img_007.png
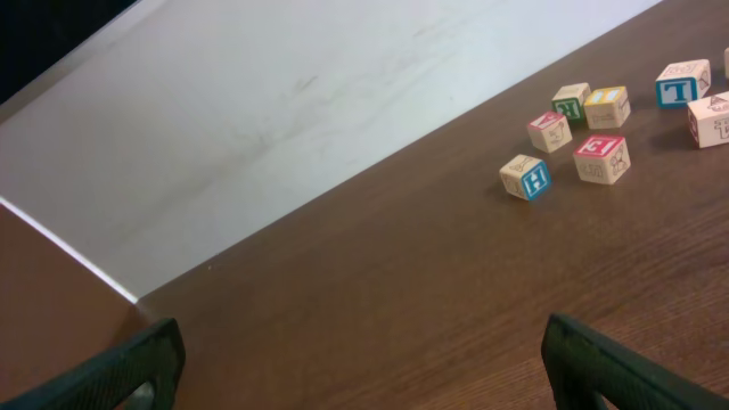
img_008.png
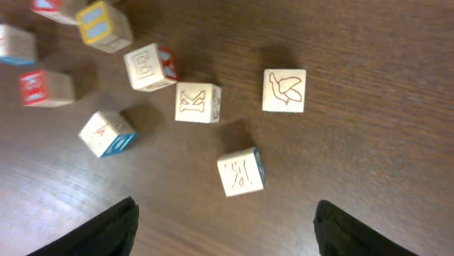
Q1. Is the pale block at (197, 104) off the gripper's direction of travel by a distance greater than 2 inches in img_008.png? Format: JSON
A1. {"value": false}

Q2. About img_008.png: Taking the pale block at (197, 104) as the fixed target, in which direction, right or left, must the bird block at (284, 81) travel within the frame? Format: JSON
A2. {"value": "left"}

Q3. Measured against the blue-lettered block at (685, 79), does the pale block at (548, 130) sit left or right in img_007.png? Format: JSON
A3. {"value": "left"}

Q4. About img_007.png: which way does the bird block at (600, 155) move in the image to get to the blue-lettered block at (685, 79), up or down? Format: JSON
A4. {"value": "up"}

